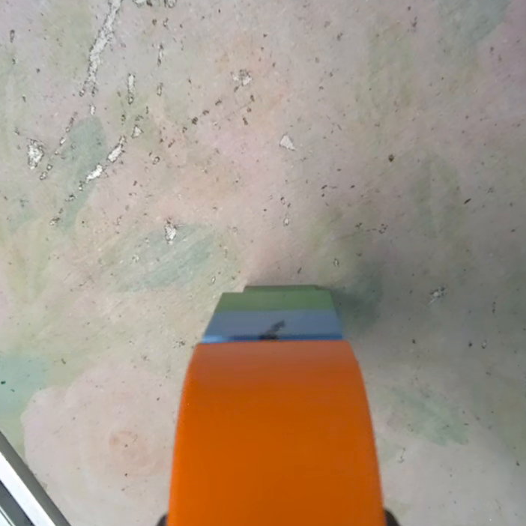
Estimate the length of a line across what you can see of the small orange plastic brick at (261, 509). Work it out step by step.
Actual span ≈ 3.1 cm
Endpoints: (169, 509), (382, 509)
Span in pixels = 382 - 169 = 213 px
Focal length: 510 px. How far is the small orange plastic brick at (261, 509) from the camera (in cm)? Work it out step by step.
Depth = focal length * actual span / span in pixels = 510 * 3.1 / 213 = 7.4 cm
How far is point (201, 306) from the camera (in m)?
0.228
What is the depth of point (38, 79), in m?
0.217
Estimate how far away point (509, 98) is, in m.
0.215
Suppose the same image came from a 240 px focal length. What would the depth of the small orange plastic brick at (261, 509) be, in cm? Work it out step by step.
Depth = focal length * actual span / span in pixels = 240 * 3.1 / 213 = 3.5 cm
